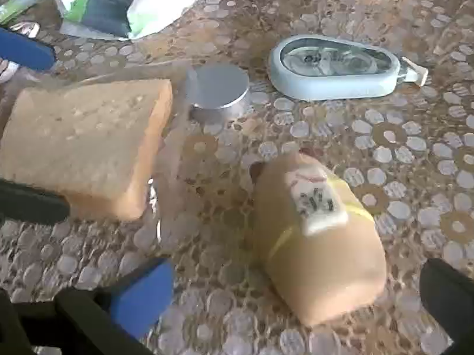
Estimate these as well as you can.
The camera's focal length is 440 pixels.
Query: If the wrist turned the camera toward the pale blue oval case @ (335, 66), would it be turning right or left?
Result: right
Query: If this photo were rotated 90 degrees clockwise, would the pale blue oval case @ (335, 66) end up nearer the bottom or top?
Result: bottom
